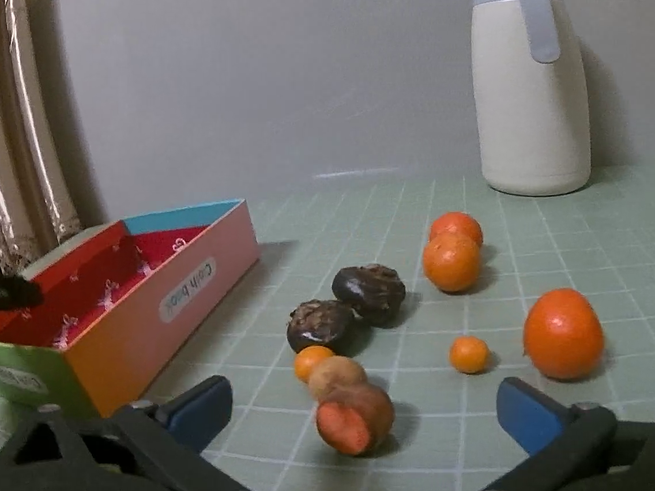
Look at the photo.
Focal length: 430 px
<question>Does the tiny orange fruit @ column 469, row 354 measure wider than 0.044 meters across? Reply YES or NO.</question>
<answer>NO</answer>
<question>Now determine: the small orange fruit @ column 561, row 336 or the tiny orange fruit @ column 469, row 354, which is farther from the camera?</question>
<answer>the tiny orange fruit</answer>
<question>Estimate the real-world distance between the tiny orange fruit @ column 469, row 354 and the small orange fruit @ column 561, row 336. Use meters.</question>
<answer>~0.050 meters</answer>
